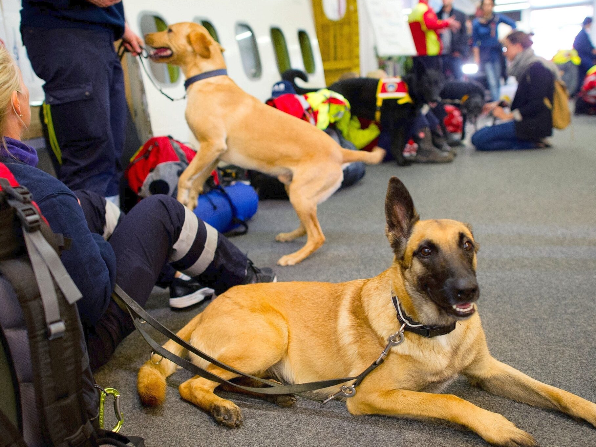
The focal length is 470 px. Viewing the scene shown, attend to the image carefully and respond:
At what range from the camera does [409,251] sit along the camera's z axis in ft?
5.09

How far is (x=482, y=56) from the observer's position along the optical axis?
444 inches

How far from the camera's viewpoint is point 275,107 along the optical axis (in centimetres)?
472

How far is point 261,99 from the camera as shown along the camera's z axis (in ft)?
22.3

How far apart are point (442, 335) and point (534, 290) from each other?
3.92 ft

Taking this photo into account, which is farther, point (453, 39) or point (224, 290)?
point (453, 39)

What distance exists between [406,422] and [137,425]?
0.90 m

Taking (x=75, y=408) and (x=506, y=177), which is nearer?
(x=75, y=408)

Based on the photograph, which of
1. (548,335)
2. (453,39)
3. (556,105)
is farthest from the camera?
(453,39)

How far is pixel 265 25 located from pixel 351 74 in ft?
5.81

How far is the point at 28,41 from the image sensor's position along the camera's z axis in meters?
2.55

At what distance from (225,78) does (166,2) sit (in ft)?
7.00

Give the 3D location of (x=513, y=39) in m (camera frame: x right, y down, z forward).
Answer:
(3.07, -2.61, 6.81)

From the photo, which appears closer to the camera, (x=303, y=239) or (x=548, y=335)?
(x=548, y=335)

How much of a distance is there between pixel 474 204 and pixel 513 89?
643 inches

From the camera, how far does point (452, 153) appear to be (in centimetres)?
653

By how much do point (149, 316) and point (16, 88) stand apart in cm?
80

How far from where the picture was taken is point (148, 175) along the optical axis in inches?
141

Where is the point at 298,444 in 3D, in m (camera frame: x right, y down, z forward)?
(0.00, 0.68, 1.45)

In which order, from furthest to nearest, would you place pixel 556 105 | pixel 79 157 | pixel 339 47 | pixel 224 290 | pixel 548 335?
pixel 339 47
pixel 556 105
pixel 79 157
pixel 224 290
pixel 548 335

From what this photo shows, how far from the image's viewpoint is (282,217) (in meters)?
4.22

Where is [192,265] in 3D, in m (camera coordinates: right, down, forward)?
(-0.48, 0.19, 2.13)

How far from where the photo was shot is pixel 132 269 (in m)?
1.76
